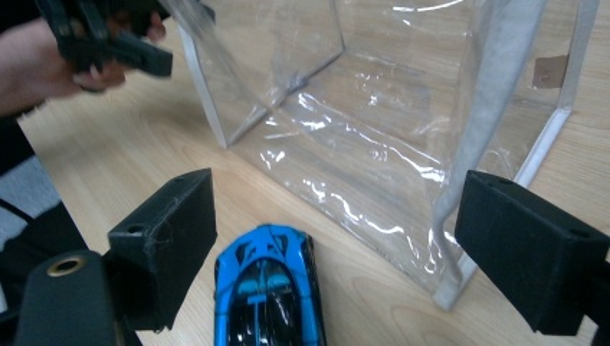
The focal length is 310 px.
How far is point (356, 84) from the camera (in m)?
0.35
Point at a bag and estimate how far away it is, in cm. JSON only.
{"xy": [374, 130], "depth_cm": 29.4}
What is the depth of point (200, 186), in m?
0.09
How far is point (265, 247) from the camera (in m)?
0.21
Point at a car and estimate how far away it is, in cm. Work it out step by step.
Pixel: (269, 296)
Edges: (215, 284), (317, 284)
Size in pixels = 317 - 215 = 102 px
True size ≈ 6.6 cm
Depth = focal length * true size / size in pixels = 310 * 6.6 / 102 = 20.1 cm
